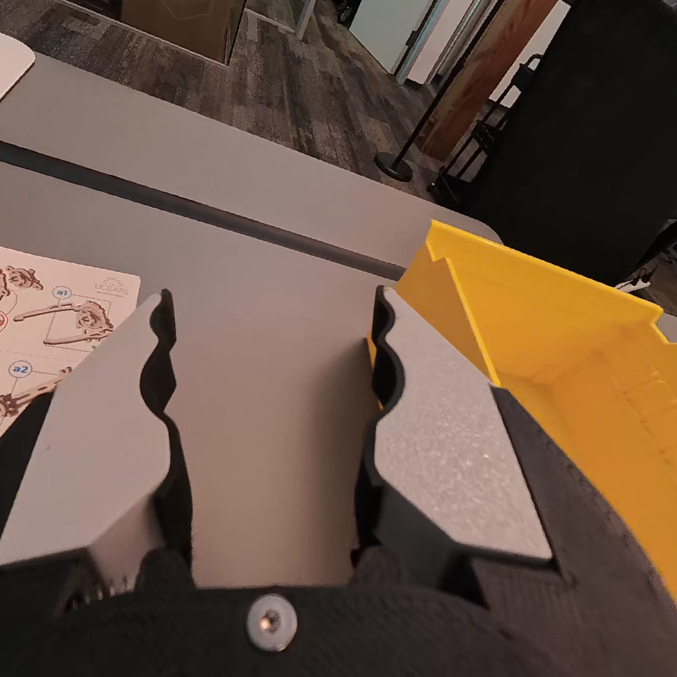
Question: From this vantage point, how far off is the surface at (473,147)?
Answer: around 333.9 centimetres

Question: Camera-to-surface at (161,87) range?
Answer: around 184.5 centimetres

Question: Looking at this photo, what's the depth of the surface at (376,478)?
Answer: around 7.4 centimetres

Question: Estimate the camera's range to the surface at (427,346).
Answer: around 10.8 centimetres

